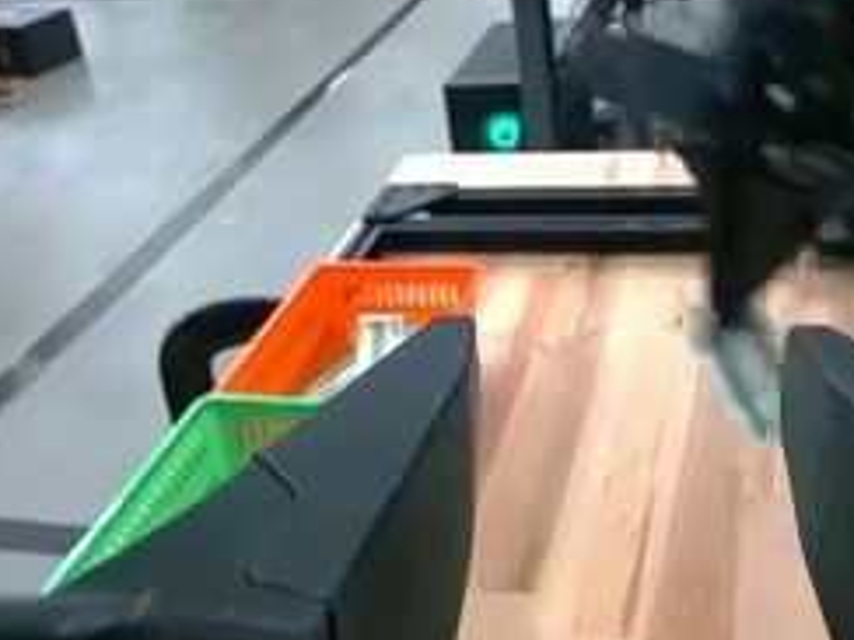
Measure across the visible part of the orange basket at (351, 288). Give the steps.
True span ~ 14.8 cm
Edges: (228, 371), (447, 262)
Apparent span = sqrt((447 - 228)**2 + (371 - 262)**2) = 245 px
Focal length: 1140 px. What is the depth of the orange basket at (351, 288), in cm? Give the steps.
Distance from the camera = focal length * true span / apparent span = 1140 * 14.8 / 245 = 68.9 cm
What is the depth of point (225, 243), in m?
2.873
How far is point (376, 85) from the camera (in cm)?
382.7
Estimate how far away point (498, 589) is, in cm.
52.5
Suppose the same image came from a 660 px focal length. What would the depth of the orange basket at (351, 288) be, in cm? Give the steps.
Distance from the camera = focal length * true span / apparent span = 660 * 14.8 / 245 = 39.9 cm
